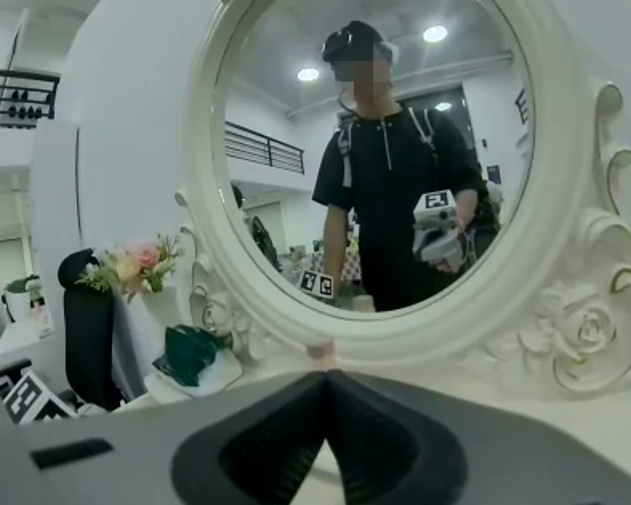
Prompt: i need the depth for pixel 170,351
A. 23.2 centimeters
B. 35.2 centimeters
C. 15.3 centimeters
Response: B

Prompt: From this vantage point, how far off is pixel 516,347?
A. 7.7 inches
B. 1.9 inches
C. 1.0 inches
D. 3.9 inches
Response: A

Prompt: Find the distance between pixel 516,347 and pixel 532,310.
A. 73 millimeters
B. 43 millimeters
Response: B

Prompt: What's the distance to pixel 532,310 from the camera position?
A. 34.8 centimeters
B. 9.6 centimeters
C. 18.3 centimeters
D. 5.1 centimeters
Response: C

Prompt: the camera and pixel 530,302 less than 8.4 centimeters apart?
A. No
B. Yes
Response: A

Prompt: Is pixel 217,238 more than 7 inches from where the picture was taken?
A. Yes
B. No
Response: A

